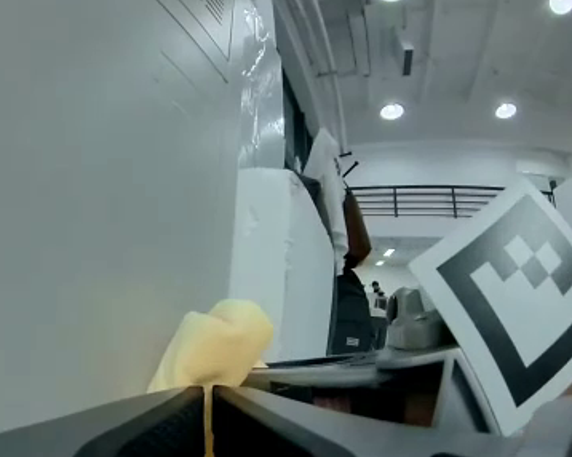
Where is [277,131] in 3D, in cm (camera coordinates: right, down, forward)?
(-1.6, -27.2, 68.4)

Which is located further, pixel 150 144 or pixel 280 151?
pixel 280 151

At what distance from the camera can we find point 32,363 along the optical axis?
5.0 cm

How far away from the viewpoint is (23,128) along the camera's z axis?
55 mm

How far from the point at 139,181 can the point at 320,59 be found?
496.3cm

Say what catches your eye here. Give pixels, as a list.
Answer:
- cloth (213, 344)

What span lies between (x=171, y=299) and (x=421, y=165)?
268.25 inches

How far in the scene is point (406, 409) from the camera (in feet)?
0.269

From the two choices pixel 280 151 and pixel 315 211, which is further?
pixel 280 151

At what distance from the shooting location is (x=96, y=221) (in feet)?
0.289

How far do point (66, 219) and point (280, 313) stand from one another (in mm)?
165

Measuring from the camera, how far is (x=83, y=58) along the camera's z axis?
8.0 centimetres

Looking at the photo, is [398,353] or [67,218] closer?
[67,218]

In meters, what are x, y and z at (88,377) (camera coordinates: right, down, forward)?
(-0.088, 0.069, 0.073)

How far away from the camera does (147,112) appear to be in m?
0.123

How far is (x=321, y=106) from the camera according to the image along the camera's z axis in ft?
16.495

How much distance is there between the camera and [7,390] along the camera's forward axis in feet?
0.119

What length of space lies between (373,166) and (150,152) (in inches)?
257.32
